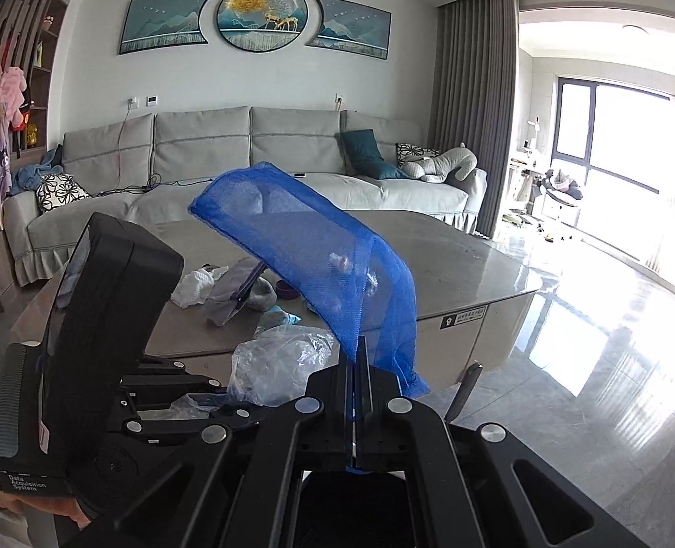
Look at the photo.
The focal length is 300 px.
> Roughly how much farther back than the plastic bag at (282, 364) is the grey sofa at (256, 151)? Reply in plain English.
The grey sofa at (256, 151) is more remote from the camera than the plastic bag at (282, 364) by 1.82m.
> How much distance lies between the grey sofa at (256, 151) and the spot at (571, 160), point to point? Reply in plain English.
The distance from the grey sofa at (256, 151) to the spot at (571, 160) is 3.86m.
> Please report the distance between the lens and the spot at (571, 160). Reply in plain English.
Judging by eye, the spot at (571, 160) is 2.86m from the camera.
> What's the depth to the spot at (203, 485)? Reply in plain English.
From where the picture was taken, the spot at (203, 485) is about 0.05m away.
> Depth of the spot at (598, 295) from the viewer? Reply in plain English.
The depth at the spot at (598, 295) is 1.56m.
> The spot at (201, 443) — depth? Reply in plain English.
From the lens, the spot at (201, 443) is about 0.06m away.
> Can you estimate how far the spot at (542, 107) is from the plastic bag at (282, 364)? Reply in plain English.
The distance separating the plastic bag at (282, 364) and the spot at (542, 107) is roughly 4.62m.
